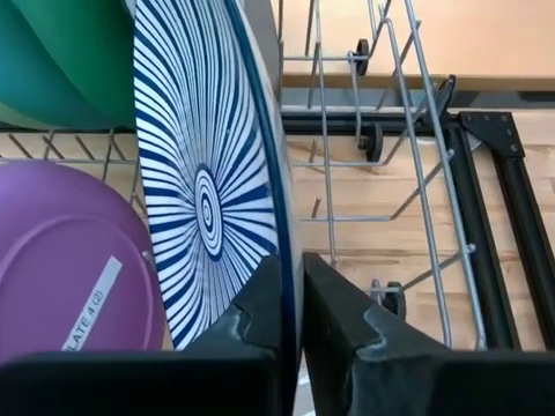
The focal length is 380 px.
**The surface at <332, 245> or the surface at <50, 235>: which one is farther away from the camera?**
surface at <332, 245>

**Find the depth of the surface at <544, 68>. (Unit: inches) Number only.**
19

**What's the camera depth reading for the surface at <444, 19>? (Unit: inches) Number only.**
20

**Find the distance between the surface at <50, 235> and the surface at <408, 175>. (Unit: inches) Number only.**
14

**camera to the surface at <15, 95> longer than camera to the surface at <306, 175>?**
No.

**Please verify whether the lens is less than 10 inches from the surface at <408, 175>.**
No.

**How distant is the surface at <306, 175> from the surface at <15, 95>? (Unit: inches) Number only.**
11

